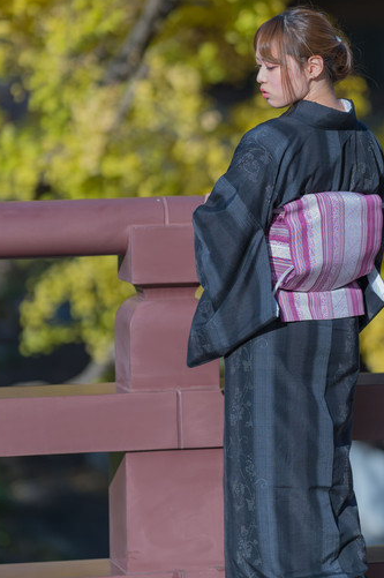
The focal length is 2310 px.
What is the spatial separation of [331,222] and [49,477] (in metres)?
25.7

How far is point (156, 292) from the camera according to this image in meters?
5.56

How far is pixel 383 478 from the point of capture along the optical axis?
23493mm

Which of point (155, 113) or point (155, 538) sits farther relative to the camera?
point (155, 113)

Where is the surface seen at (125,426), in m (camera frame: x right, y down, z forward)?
(-0.16, 0.32, 5.41)

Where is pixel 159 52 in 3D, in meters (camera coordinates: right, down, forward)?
(-0.25, -1.80, 17.55)

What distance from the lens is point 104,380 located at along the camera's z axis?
17.2m

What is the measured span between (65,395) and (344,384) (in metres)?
0.75

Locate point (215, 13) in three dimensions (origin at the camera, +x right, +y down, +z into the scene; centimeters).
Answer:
(15, -183, 1532)

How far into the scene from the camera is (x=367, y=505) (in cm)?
2383

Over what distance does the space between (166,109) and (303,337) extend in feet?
39.3

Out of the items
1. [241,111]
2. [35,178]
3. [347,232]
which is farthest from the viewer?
[241,111]

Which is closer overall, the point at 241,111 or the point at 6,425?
the point at 6,425

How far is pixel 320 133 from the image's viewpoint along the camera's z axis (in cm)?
492

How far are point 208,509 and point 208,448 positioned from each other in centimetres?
15

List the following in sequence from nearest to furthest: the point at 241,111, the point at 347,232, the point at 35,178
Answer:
the point at 347,232
the point at 35,178
the point at 241,111

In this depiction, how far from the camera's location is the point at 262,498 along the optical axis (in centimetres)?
493

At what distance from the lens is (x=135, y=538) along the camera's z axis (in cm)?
546

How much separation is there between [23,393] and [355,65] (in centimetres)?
111

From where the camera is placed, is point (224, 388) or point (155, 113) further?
point (155, 113)

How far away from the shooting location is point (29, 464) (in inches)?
1227

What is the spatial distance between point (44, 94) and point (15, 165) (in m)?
1.49

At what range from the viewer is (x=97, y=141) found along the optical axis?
45.0ft
